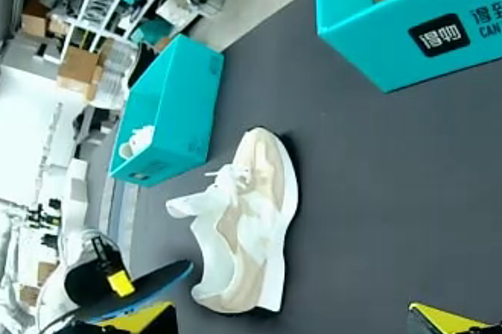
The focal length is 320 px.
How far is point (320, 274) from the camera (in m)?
0.414
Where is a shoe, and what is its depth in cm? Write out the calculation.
Location: (244, 213)
Endpoints: (231, 161), (231, 311)
Size in the image = 311 − 161 = 150 px
True size ≈ 21.3 cm
Depth = focal length × true size ÷ size in the image = 320 × 21.3 ÷ 150 = 45.4 cm
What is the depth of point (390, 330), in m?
0.327
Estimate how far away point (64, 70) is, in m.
2.123
